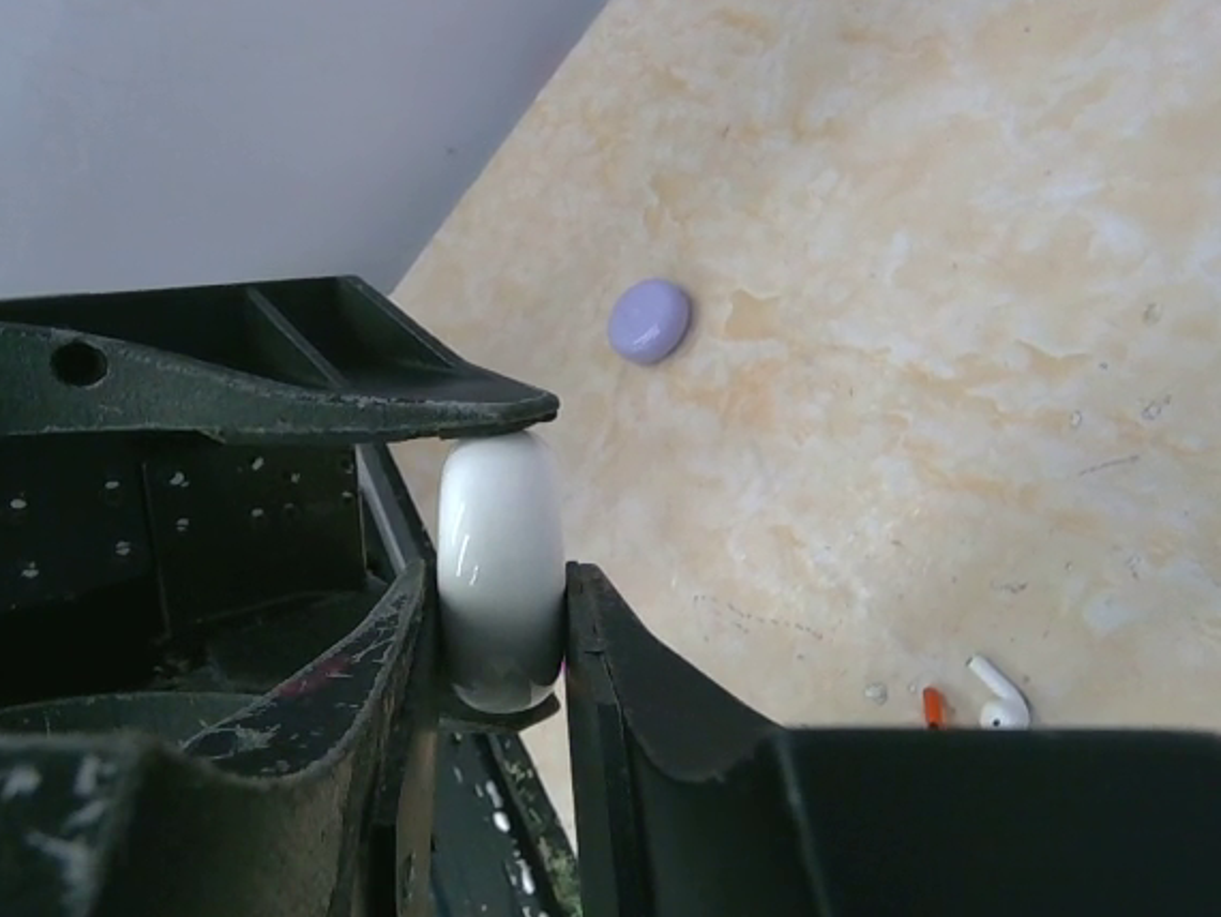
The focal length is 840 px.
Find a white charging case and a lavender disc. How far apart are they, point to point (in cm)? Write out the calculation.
White charging case: pixel (500, 543), depth ≈ 12.5 cm
Lavender disc: pixel (650, 322), depth ≈ 46.2 cm
Offset in the image plane ≈ 11.2 cm
Depth offset = 46.2 - 12.5 = 33.7 cm
Distance = √(offset in the image plane² + depth offset²) = √(11.2² + 33.7²) = 35.5 cm
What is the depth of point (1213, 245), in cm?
30.4
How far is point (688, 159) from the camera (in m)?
0.515
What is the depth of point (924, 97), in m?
0.412
